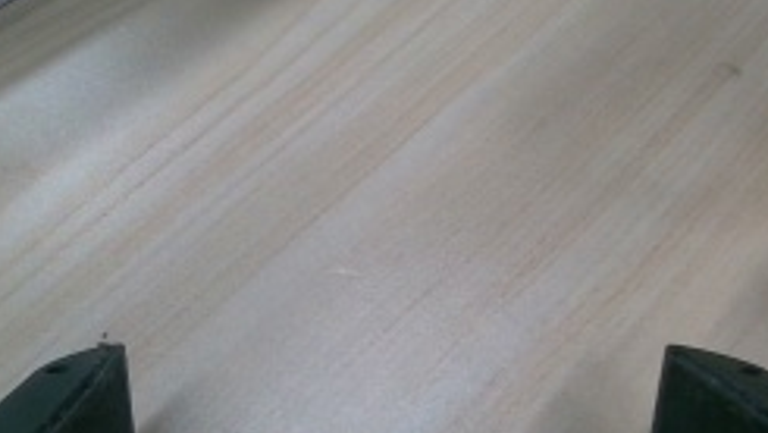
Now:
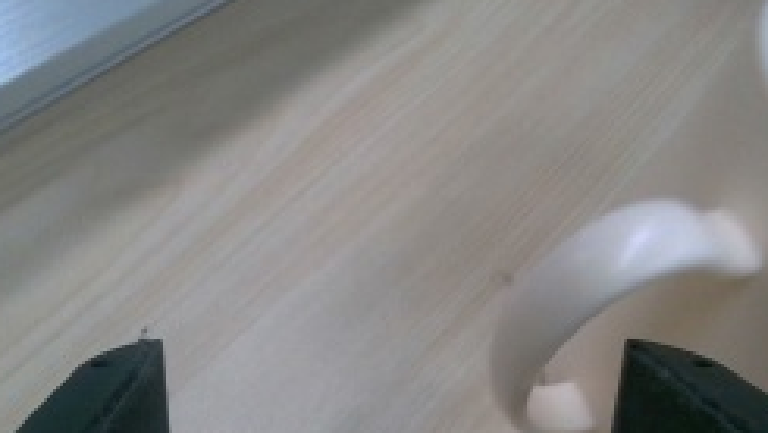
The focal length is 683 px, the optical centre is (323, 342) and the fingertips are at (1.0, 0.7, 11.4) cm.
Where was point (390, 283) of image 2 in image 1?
[588, 79]
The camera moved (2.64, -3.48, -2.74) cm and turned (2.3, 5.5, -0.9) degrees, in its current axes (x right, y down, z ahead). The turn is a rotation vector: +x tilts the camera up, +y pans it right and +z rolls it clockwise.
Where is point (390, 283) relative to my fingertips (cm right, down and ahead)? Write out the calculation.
In image 1: (588, 79)
Lens distortion: small
Without the rotation = (588, 79) rotated by (-2.3, -5.5, 0.9) degrees = (516, 121)
Disparity in y = 121 - 283 = -162 px
Pixels from centre = 121 - 342 = -221 px
Depth = (focal length * move down - pixels from centre * move ahead) / disparity = (683 * (-3.48) - (-221) * (-2.74)) / (-162) = (-2376.84 - 605.54) / (-162) = -2982.38 / (-162) = 18.4 cm
Right of the camera = (x - centre x) * depth / focal length = (390 - 323) * 18.4 / 683 = 1.8 cm
Down from the camera = (y - centre y) * depth / focal length = (283 - 342) * 18.4 / 683 = -1.6 cm
From the fingertips = (right, down, depth) - fingertips = (1.8, -1.6, 18.4) - (1.0, 0.7, 11.4) = (0.8, -2.3, 7.0) cm
If I closed now, would that point be between the fingertips? no
